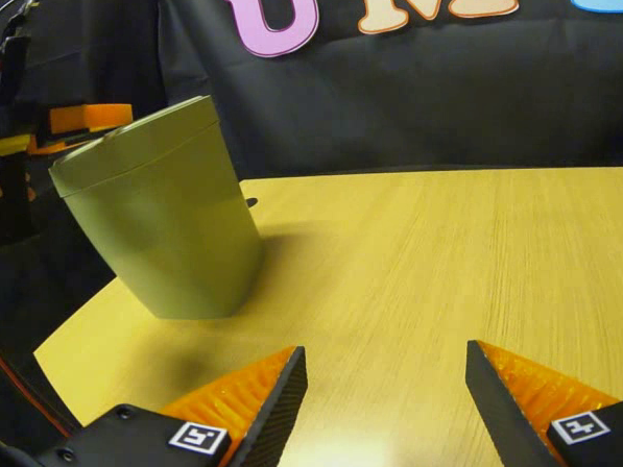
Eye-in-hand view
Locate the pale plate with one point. I don't see a pale plate.
Locate the garbage bin and estimate the distance from the camera (mm). x=163, y=221, 330 mm
Which is farther away in this picture, the surface at x=124, y=168 or the surface at x=407, y=189? Reply in plain English. Out of the surface at x=124, y=168 and the surface at x=407, y=189, the one further from the camera is the surface at x=407, y=189.
Please give distance of the surface at x=593, y=346 from the surface at x=384, y=395. Measure in mm. Reply in plain English. distance from the surface at x=593, y=346 to the surface at x=384, y=395 is roughly 188 mm
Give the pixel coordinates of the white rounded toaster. The camera can't see the white rounded toaster from here.
